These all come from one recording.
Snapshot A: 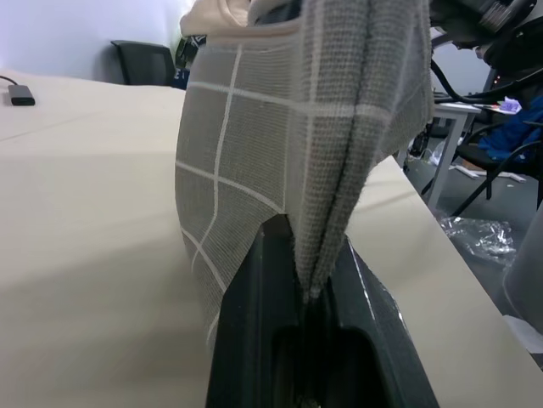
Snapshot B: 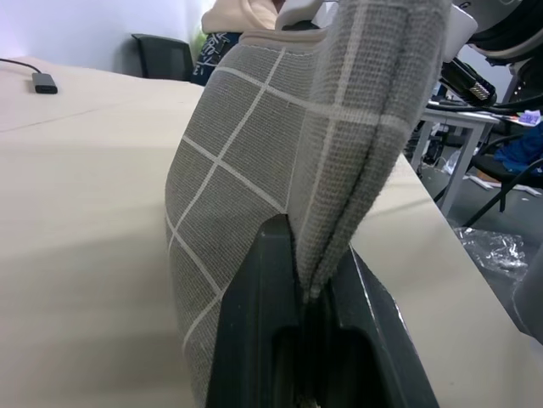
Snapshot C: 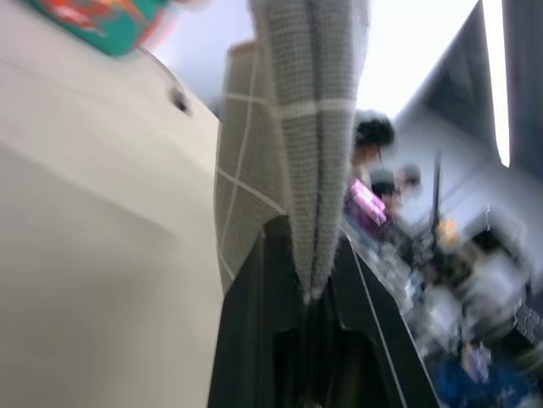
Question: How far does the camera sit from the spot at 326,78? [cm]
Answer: 6.2 centimeters.

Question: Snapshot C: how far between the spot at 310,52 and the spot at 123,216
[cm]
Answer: 22.1 centimeters.

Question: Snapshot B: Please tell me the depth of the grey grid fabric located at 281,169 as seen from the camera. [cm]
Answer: 11.1 centimeters.

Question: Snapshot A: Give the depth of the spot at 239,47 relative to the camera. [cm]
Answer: 13.6 centimeters.

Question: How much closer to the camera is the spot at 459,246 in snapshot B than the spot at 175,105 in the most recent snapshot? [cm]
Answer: 34.6 centimeters.

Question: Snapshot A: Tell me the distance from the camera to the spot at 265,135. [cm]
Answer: 11.8 centimeters.

